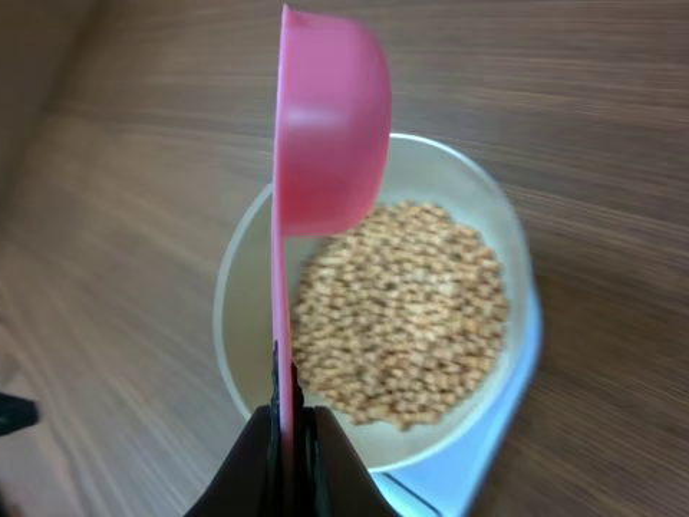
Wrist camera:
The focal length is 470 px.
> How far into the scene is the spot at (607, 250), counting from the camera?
0.275 meters.
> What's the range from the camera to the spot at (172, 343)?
0.428 meters.
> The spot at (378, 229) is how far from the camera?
0.283 meters.
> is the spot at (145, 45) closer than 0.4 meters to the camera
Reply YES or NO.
NO.
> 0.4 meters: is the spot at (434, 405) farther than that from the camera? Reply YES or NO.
NO.
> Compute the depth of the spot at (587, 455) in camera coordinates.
0.251 meters.
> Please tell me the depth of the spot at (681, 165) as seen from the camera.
0.269 meters.
